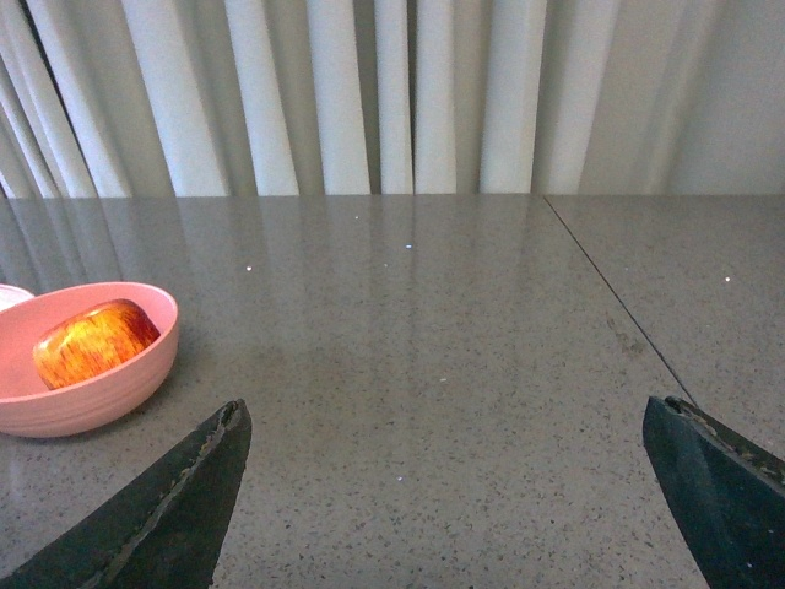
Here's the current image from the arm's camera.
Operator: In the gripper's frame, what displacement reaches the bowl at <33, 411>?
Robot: Left by 19.4 centimeters, down by 10.5 centimeters, forward by 11.1 centimeters
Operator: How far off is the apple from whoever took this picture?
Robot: Approximately 29.9 centimeters
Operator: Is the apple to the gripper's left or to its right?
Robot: Left
